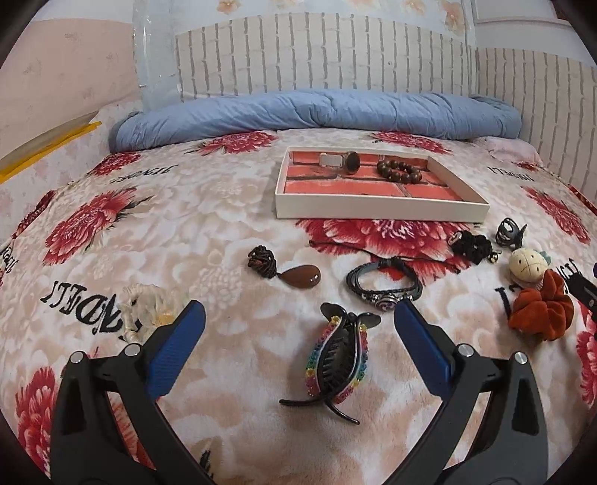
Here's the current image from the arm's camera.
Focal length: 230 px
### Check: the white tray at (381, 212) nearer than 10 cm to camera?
nope

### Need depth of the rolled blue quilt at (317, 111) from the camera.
~75.2 cm

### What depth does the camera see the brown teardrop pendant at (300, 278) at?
~21.3 cm

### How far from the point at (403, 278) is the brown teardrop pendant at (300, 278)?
~10.2 cm

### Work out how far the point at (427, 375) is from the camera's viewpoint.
~6.8 cm

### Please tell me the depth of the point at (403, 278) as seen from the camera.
~21.0 cm

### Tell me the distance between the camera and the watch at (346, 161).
~39.2 cm

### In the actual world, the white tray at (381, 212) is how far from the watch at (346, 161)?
~15.2 cm

